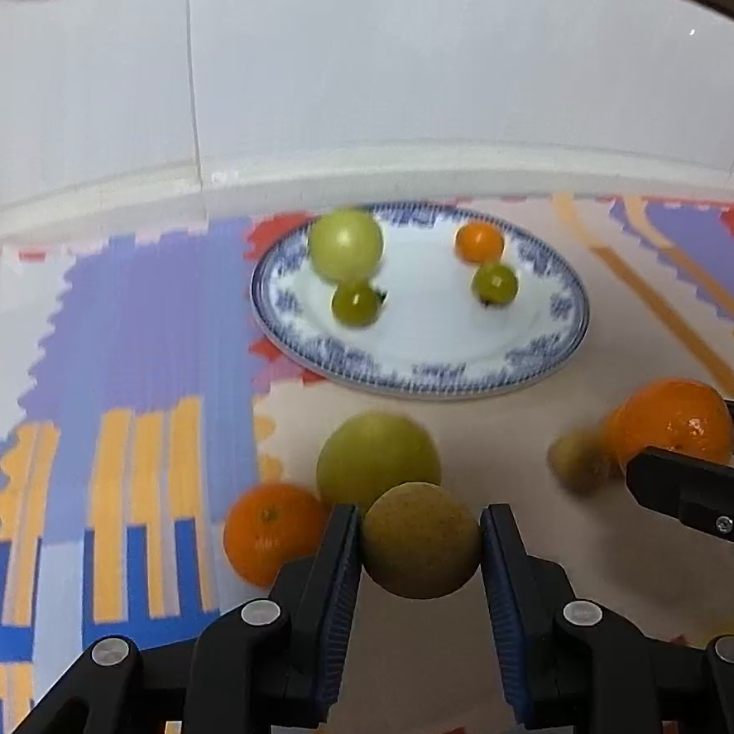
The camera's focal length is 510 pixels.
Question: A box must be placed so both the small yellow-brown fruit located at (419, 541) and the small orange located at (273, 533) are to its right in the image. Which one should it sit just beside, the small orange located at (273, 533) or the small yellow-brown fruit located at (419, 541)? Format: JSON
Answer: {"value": "the small orange"}

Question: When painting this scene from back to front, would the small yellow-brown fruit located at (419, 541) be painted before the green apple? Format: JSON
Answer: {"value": "no"}

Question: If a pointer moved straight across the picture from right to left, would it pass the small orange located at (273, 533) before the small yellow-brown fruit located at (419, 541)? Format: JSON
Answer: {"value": "no"}

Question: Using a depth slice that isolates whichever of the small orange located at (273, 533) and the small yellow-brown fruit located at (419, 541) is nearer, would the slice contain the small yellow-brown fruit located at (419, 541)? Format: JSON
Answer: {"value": "yes"}

